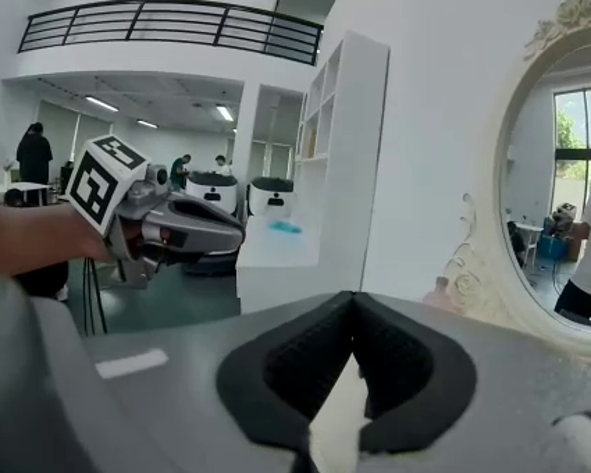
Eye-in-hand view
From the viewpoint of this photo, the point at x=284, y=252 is 116.9 cm away.
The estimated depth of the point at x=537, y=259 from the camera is 26.7 cm.
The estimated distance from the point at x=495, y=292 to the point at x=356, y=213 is 69.2 cm.
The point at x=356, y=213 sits 96.4 cm from the camera.
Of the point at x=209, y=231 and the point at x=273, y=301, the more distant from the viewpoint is the point at x=273, y=301.
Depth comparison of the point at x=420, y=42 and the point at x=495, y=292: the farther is the point at x=420, y=42.
